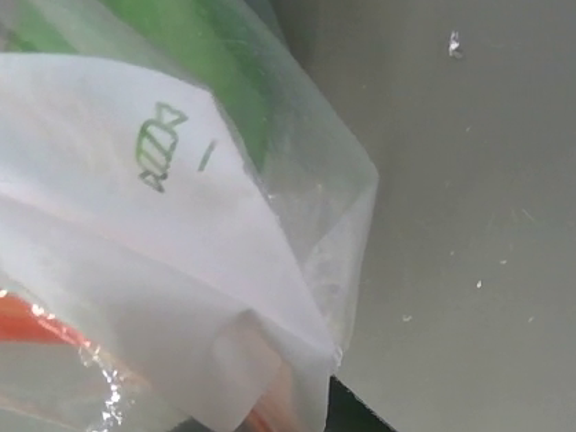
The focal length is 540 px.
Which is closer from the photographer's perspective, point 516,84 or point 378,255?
point 516,84

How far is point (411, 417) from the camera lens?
237mm

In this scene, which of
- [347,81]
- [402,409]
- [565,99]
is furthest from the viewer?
[402,409]

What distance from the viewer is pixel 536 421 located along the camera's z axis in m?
0.22

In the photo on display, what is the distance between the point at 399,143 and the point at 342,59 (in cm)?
3.6

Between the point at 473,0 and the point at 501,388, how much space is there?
0.492 feet

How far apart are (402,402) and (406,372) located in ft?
0.06

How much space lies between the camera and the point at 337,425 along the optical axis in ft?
0.27

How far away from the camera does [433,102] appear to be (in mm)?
191

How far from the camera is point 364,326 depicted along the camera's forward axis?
22.9 cm

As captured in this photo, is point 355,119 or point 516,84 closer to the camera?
point 516,84

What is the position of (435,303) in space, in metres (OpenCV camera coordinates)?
(0.060, 0.035, 0.215)

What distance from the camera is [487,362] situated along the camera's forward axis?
21.6cm

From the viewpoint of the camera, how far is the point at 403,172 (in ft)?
0.66

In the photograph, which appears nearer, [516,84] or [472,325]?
[516,84]

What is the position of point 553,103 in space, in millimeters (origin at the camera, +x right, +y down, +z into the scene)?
(88, -37, 179)

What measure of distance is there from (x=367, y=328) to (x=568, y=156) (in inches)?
4.05

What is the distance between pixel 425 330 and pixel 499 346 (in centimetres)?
3.0

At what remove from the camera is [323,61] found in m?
0.20

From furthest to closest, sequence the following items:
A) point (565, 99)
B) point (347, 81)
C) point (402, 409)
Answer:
1. point (402, 409)
2. point (347, 81)
3. point (565, 99)

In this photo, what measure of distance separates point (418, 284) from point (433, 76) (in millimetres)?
80

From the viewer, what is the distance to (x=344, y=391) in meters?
0.10

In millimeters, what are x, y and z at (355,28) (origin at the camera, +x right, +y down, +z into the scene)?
(23, -64, 191)
